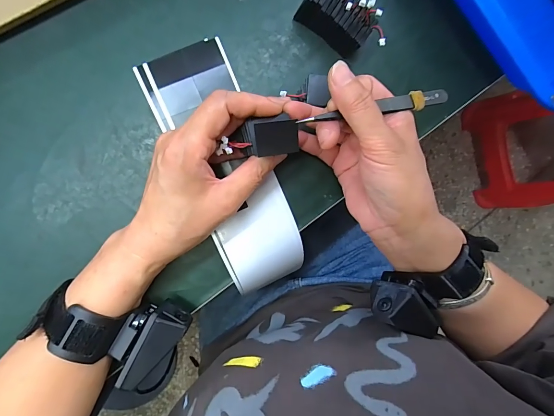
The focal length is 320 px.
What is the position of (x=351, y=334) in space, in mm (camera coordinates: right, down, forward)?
(62, 105, 266)

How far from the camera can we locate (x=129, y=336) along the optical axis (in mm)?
242

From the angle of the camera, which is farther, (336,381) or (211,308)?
(211,308)

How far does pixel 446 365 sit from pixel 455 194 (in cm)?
101.2

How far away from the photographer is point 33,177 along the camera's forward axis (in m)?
0.257

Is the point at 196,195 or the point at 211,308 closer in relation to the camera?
the point at 196,195

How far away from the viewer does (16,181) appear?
25.5cm

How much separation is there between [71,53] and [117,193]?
0.116 meters

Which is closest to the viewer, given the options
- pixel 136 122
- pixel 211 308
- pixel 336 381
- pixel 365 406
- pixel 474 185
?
pixel 365 406

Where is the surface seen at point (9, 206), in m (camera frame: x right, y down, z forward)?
(-0.213, -0.001, 0.256)

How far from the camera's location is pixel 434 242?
226 mm

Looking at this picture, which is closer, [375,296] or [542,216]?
[375,296]

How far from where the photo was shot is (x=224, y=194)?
22.4cm

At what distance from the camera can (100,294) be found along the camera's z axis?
8.57 inches

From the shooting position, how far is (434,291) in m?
0.253

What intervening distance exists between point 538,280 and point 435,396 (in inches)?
50.56

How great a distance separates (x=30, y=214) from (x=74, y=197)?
0.036m

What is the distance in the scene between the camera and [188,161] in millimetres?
203

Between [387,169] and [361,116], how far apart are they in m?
0.039

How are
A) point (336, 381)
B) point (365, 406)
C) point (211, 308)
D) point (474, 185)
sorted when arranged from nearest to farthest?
point (365, 406) < point (336, 381) < point (211, 308) < point (474, 185)

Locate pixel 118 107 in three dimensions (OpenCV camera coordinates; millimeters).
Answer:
(-130, -82, 263)

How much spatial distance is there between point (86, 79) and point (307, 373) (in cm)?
28.9

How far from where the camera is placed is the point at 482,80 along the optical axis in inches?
11.78
